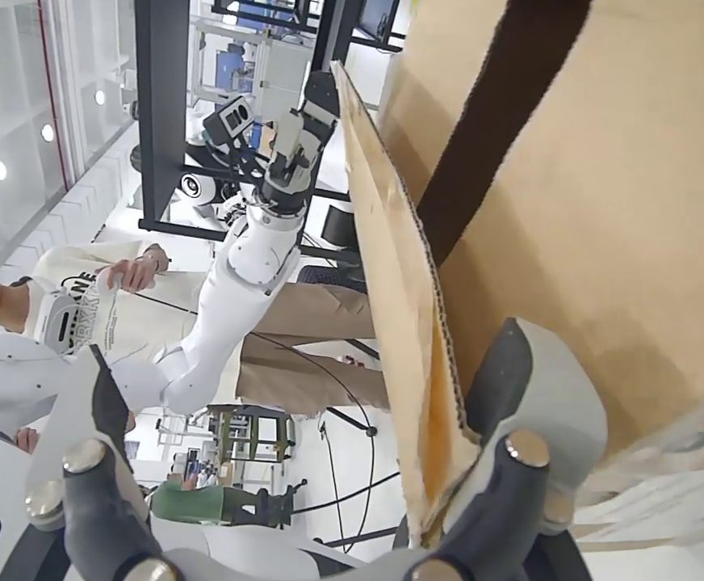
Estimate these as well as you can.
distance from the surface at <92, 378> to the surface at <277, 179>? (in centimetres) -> 39.7 centimeters.
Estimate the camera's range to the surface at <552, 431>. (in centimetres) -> 7.9 centimeters.
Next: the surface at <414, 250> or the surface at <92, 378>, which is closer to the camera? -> The surface at <92, 378>.
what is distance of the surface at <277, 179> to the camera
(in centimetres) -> 45.8 centimeters.
